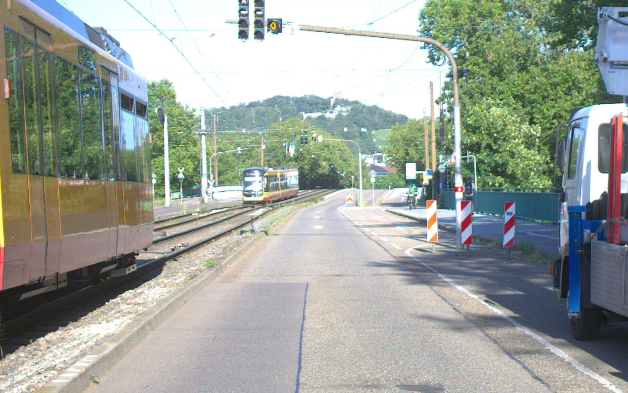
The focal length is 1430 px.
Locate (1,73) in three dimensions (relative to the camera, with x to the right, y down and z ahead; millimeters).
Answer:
(-2716, -1065, 12515)

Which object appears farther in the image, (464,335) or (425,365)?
(464,335)

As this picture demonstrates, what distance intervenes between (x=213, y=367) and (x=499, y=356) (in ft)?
8.96

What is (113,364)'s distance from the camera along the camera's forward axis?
11.9m

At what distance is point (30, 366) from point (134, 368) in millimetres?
863

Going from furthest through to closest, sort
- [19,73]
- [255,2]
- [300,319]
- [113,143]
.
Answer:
[255,2] > [113,143] > [300,319] > [19,73]

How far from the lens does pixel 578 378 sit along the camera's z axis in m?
11.7

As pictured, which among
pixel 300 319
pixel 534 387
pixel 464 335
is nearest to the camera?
pixel 534 387

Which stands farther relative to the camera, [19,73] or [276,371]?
[19,73]

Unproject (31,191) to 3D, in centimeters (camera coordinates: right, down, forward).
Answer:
(-266, -4, 1349)

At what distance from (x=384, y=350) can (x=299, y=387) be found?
262 cm

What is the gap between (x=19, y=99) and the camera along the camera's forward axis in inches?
515

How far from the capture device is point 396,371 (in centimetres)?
1212

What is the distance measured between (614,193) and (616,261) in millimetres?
1429

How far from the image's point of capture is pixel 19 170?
42.3 feet

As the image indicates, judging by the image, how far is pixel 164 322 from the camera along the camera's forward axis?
15563 mm

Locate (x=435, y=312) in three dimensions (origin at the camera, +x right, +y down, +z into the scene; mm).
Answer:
(1504, 1424, 17719)

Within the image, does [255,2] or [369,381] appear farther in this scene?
[255,2]

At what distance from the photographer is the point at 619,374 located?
11.9 m

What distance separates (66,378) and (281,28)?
26275 millimetres

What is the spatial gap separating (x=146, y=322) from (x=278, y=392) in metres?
4.29

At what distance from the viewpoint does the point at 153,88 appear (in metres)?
23.0

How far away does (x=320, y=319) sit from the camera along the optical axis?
16717 mm
